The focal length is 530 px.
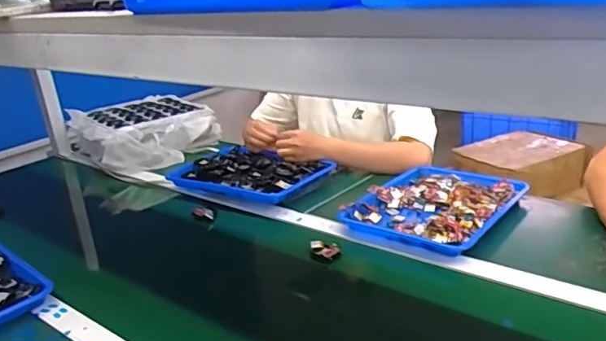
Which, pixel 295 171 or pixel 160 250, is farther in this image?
pixel 160 250

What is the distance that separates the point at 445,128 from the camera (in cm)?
252.3

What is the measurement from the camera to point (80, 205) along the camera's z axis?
1.505 m

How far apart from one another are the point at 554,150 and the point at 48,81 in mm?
2003

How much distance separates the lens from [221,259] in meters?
2.107

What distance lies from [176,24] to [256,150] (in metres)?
0.793

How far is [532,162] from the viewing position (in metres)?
2.222

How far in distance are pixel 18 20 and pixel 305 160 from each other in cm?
67.7

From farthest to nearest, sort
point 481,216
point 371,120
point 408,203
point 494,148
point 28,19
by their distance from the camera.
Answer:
point 494,148
point 371,120
point 408,203
point 481,216
point 28,19

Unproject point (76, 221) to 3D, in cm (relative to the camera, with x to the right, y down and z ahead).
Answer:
(-64.3, 14.7, 150.1)

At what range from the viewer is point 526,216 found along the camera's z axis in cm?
97.5

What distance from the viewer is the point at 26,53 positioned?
1.920 feet

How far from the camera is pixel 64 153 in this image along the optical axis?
1455 mm

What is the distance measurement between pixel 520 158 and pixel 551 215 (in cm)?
142.8

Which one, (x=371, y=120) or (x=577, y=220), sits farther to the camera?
(x=371, y=120)

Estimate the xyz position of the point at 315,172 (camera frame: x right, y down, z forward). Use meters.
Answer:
(0.027, 0.004, 1.126)

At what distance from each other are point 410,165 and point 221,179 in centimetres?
40.6

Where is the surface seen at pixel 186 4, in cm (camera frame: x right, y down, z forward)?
(-9.8, -14.0, 46.0)

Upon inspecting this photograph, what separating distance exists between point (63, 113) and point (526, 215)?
4.020 ft

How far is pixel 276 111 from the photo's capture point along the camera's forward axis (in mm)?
1433

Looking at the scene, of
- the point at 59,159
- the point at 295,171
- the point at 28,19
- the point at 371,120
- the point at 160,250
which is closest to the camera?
the point at 28,19

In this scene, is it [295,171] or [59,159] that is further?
[59,159]

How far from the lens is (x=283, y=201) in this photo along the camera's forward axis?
41.69 inches
